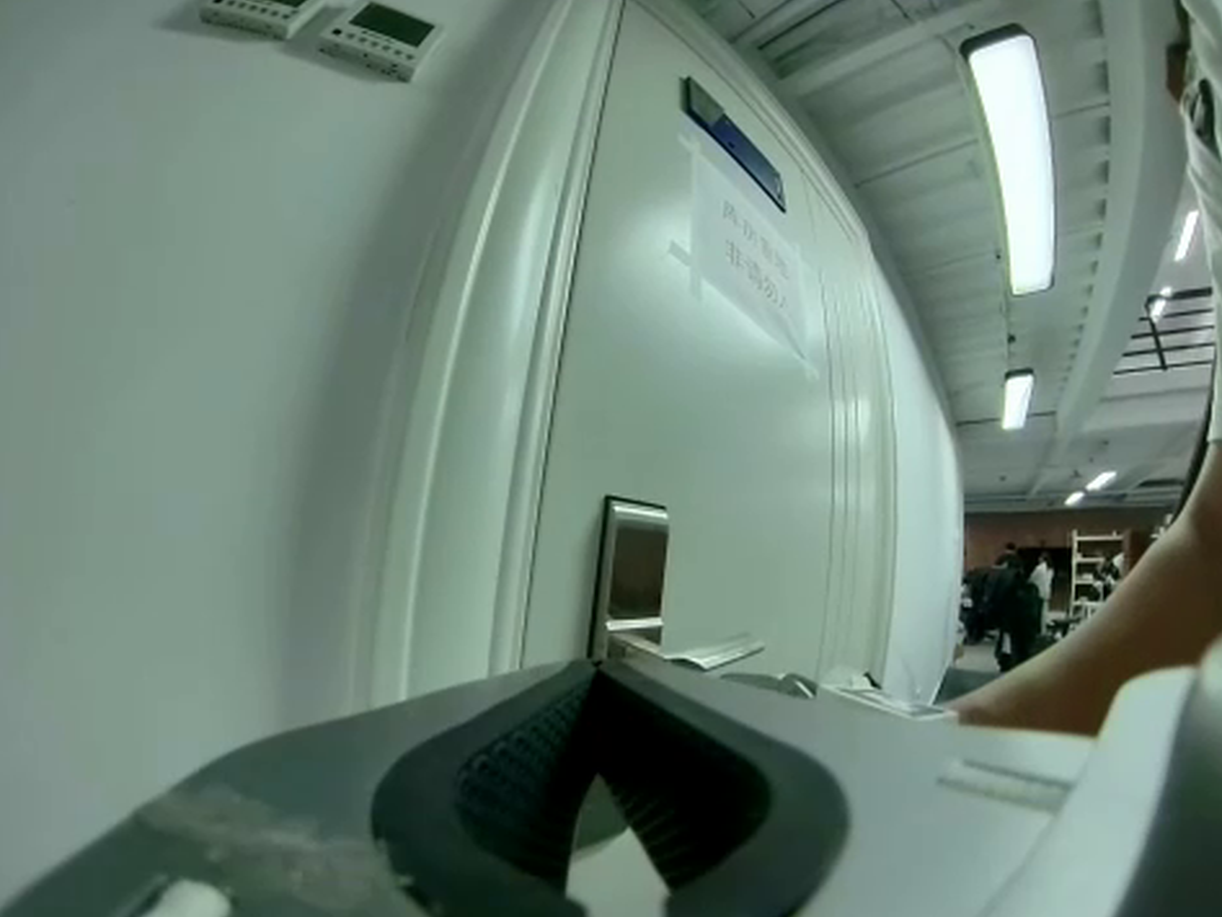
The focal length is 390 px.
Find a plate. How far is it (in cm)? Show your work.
Position in the image: (634, 566)
Edge pixels: (625, 635), (640, 501)
Size in pixels = √((640 - 625)² + (635 - 501)²) = 135 px
True size ≈ 11.2 cm
Depth = focal length × true size / size in pixels = 390 × 11.2 / 135 = 32.4 cm
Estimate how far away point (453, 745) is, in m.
0.057
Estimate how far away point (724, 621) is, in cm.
39.5
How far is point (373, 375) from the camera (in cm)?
20.8
